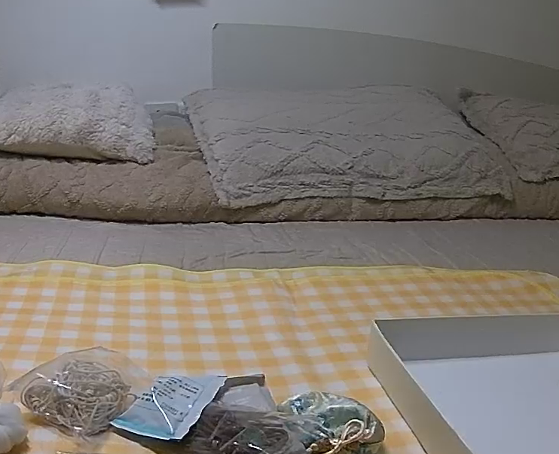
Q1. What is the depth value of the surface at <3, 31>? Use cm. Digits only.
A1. 127

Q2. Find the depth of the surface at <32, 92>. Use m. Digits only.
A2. 1.11

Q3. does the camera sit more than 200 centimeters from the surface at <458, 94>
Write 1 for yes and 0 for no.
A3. 0

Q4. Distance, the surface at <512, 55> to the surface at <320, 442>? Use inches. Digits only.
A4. 62

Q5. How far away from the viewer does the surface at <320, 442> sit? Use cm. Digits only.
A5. 40

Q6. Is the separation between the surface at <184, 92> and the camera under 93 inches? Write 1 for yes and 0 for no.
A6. 1

